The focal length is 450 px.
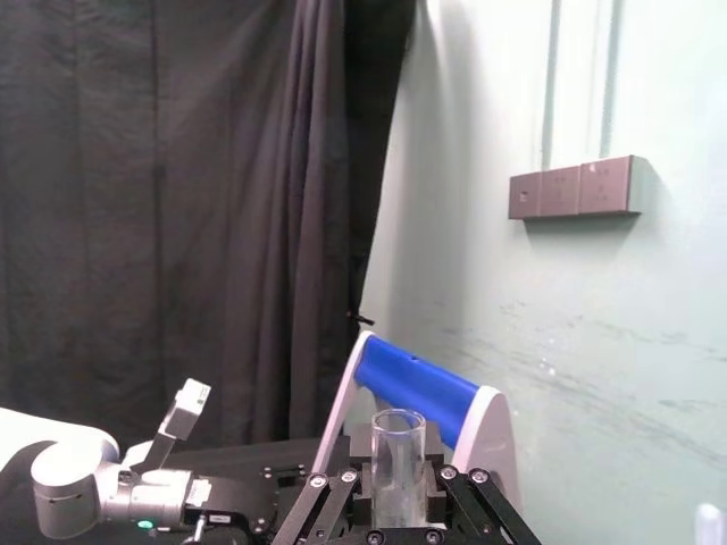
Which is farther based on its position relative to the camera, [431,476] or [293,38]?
[293,38]

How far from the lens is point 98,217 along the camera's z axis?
3.941ft

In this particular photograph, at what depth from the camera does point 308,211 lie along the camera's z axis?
3.481 feet

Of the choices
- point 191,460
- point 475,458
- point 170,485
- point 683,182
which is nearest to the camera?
point 475,458

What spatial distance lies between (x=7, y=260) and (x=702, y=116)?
152.9cm

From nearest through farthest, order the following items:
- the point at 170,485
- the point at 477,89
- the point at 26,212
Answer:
the point at 170,485
the point at 477,89
the point at 26,212

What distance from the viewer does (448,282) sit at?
1.16 m

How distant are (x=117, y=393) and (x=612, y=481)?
122.8 centimetres

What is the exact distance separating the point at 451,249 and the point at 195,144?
29.83 inches

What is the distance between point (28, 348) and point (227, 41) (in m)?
1.00

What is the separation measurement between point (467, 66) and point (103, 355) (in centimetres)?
123.9

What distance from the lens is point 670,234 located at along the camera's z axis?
65.2 centimetres

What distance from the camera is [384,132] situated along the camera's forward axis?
4.369ft

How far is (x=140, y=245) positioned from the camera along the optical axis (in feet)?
4.04

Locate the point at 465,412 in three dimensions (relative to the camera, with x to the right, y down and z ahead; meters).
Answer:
(0.100, 0.137, 0.458)

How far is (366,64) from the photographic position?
4.208 ft

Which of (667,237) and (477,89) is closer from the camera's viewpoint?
(667,237)

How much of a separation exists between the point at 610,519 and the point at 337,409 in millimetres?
482

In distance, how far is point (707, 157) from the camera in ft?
2.01

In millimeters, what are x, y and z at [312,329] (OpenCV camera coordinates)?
(-130, 118, 1056)

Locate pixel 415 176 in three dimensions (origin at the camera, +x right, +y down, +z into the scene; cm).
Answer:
(13.9, -30.5, 132.3)

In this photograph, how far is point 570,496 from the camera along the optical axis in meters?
0.79

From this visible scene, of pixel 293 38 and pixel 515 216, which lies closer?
pixel 515 216
